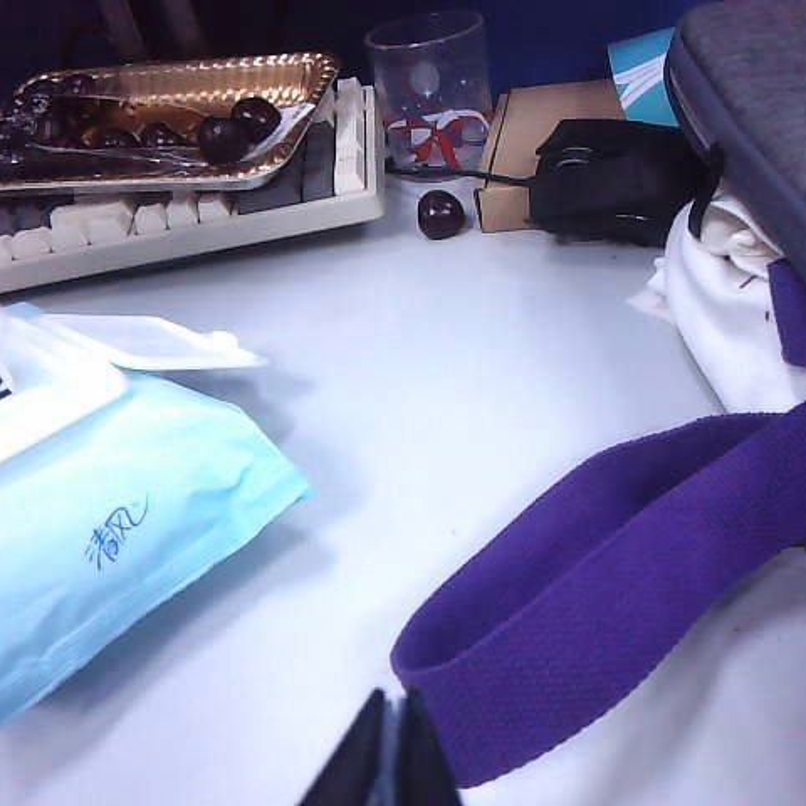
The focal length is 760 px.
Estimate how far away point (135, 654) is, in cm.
25.9
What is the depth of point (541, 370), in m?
0.35
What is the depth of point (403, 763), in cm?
8.3
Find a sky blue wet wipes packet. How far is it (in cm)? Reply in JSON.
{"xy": [57, 546], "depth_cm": 23.7}
